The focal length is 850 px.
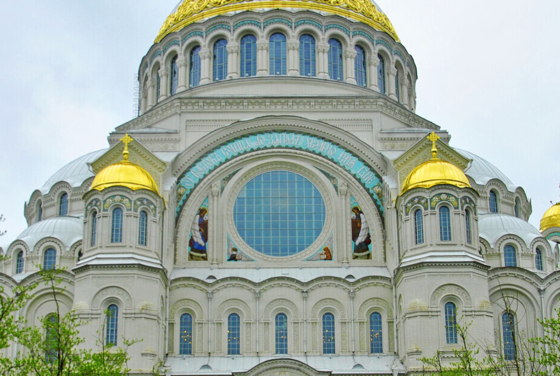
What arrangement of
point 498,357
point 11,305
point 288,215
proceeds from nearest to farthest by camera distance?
point 11,305, point 498,357, point 288,215

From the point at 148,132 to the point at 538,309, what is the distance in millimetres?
20032

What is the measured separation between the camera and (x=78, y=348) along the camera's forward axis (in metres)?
33.1

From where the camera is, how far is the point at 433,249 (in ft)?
116

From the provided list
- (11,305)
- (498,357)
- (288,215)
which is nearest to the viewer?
(11,305)

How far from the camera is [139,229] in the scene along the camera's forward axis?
35.9 meters

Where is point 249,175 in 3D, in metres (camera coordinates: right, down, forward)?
(-1.43, -0.57, 39.64)

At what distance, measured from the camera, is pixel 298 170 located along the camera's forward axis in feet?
131

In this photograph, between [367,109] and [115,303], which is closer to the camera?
[115,303]

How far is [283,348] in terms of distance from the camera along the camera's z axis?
3632cm

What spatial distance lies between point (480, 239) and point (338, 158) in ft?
26.0

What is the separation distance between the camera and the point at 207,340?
119 ft

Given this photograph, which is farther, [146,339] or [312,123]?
[312,123]

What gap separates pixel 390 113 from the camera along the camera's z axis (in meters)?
42.4

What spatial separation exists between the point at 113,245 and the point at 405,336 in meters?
12.8

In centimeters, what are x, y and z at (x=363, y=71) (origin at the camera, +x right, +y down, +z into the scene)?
(458, -638, 4663)

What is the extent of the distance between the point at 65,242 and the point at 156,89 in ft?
38.7

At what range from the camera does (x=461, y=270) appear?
113 feet

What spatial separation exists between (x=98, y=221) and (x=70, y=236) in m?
6.33

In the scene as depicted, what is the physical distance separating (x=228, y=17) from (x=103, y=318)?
19.4 meters

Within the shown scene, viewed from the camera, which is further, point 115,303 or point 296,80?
point 296,80

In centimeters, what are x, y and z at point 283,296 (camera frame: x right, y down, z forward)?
(16, 472, 3654)

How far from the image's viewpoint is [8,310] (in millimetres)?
16279
